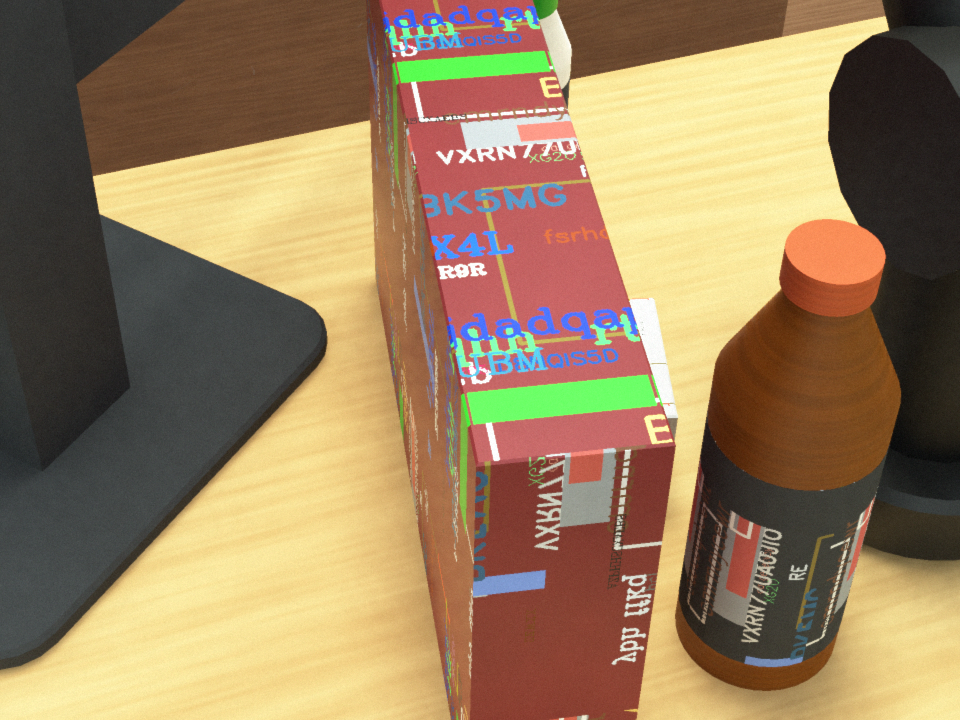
The span of the bottle seen at [789, 466] from edge to edge is 0.058m.
Relative to the camera, the bottle seen at [789, 466] sits at a depth of 0.544m.
